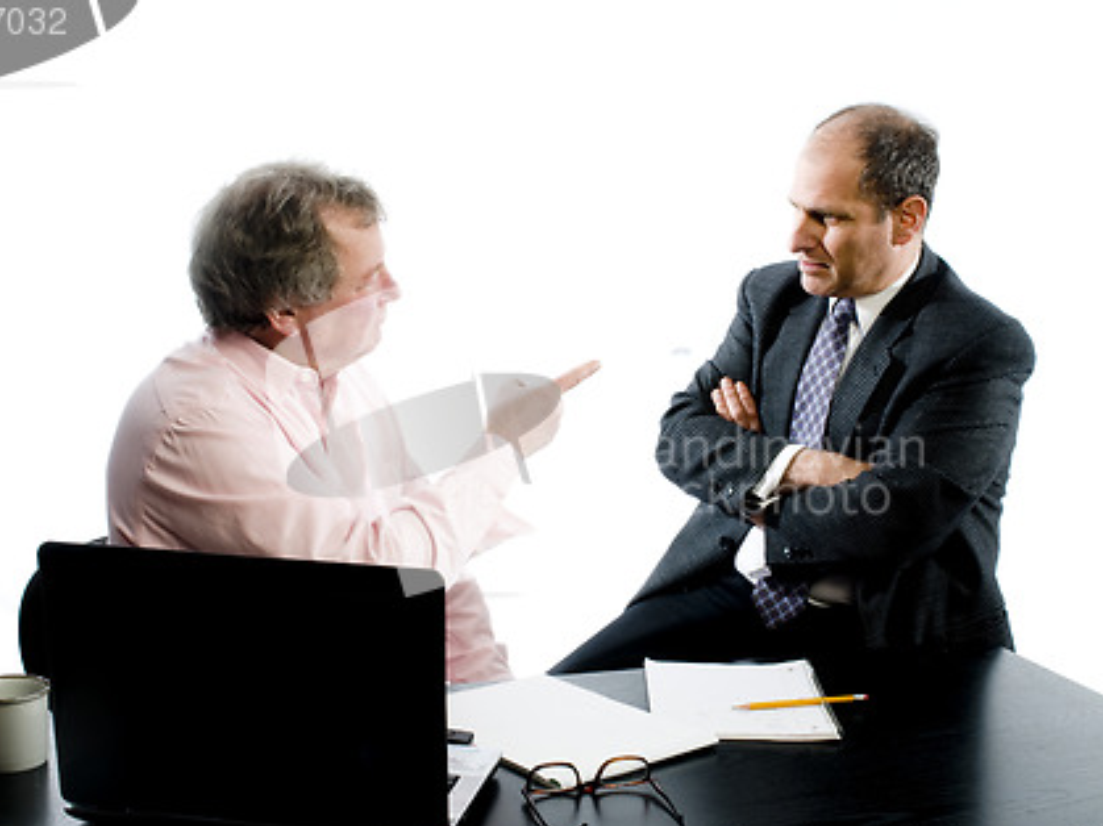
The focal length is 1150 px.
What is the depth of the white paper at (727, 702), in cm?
147.3
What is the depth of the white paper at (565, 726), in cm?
135.6
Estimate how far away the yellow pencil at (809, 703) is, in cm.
143.2
